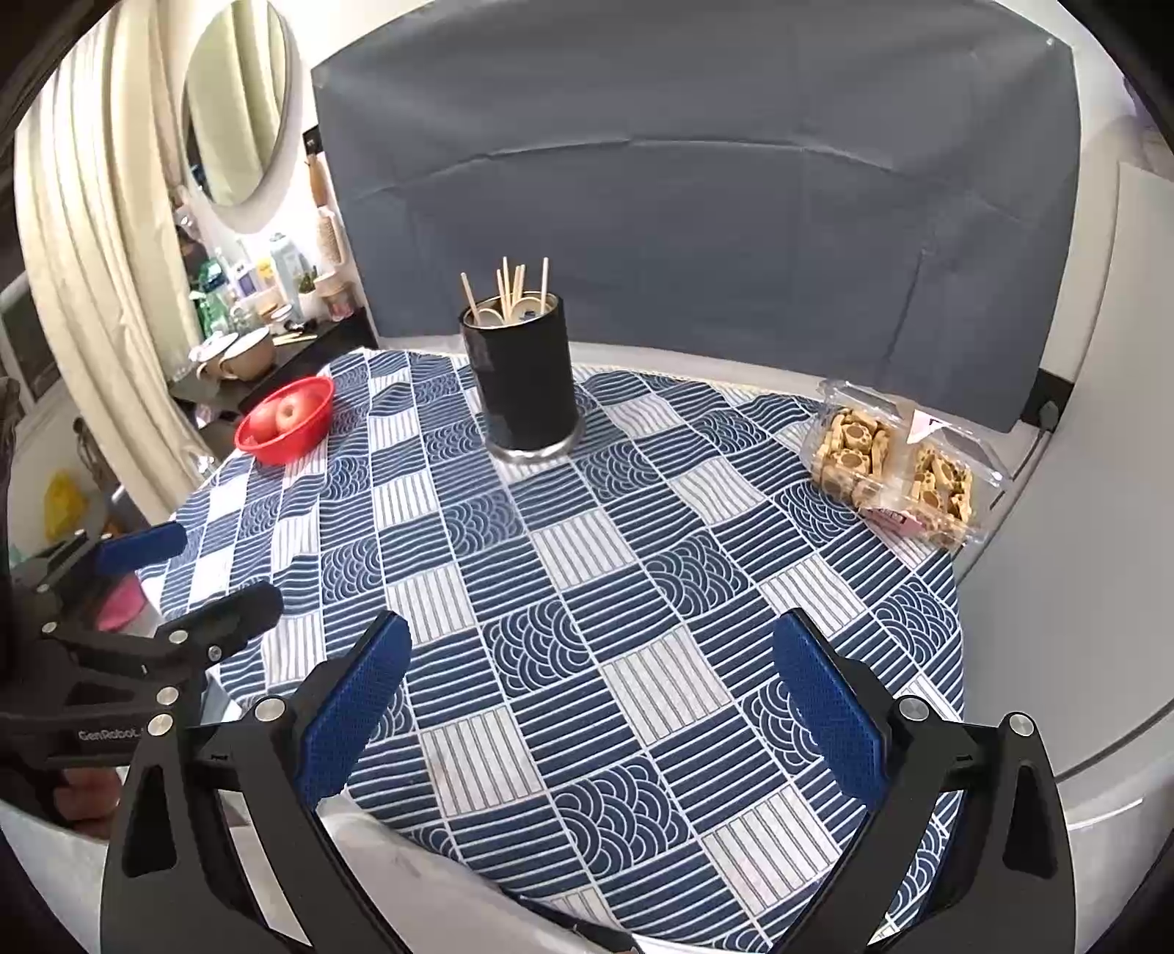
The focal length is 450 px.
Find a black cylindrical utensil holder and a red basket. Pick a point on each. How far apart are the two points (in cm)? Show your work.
Black cylindrical utensil holder: at (519, 362), depth ≈ 41.8 cm
Red basket: at (291, 445), depth ≈ 52.4 cm
Difference in the image plane ≈ 34.6 cm
Depth difference = 52.4 - 41.8 = 10.6 cm
Distance = √(difference in the image plane² + depth difference²) = √(34.6² + 10.6²) = 36.2 cm
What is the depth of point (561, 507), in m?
0.443
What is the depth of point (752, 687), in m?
0.293
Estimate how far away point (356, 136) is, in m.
0.527
